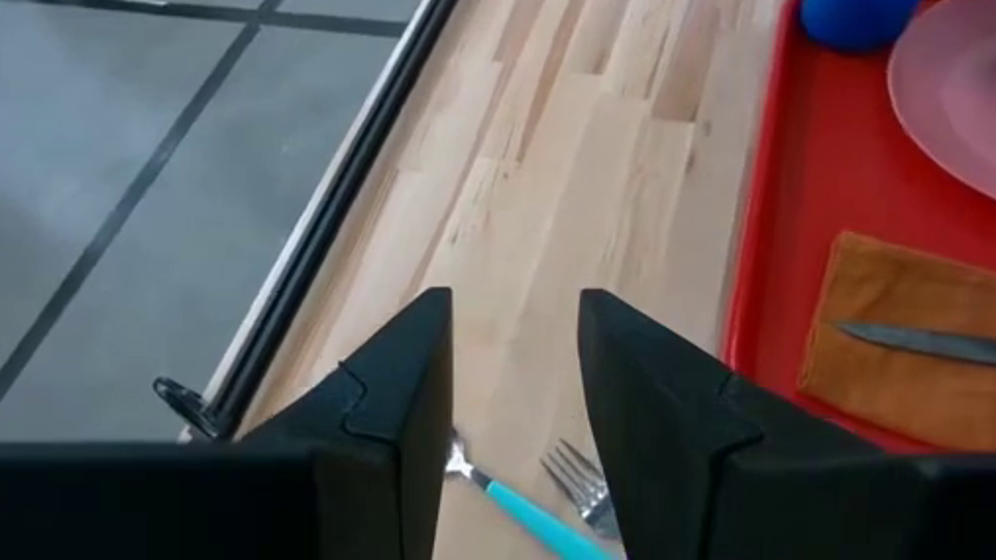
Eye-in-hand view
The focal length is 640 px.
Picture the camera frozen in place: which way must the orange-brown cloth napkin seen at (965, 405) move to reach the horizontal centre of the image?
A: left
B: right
A
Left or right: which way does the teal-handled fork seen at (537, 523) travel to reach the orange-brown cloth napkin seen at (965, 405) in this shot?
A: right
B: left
A
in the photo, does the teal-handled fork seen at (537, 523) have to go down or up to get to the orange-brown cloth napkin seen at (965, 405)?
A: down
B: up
B
